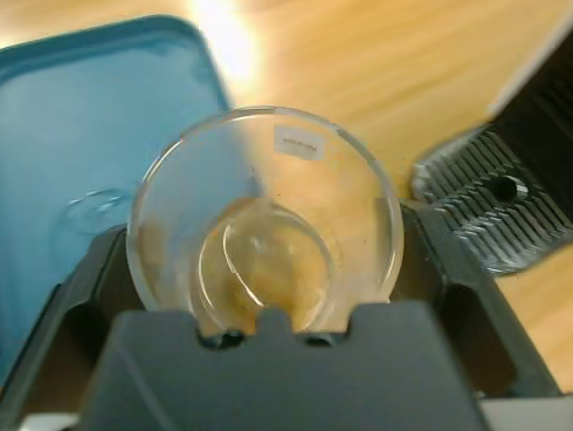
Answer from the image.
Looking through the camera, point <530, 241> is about 201 mm away.
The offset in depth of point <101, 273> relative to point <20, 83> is -153 mm.
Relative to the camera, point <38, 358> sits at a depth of 63 mm.
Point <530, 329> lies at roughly 205 mm from the camera.
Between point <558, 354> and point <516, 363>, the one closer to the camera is point <516, 363>.
